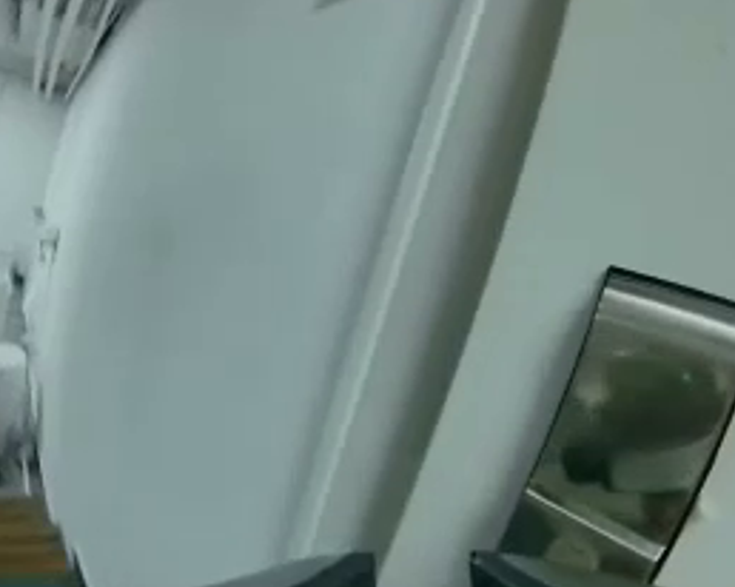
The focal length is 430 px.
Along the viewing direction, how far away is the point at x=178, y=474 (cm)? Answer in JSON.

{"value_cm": 59.5}

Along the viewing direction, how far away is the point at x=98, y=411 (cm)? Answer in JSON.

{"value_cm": 96.8}

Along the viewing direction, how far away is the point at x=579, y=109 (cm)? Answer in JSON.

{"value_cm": 22.9}

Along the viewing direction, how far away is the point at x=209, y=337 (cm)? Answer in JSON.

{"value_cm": 59.2}

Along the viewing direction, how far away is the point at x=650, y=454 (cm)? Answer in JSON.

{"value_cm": 15.8}

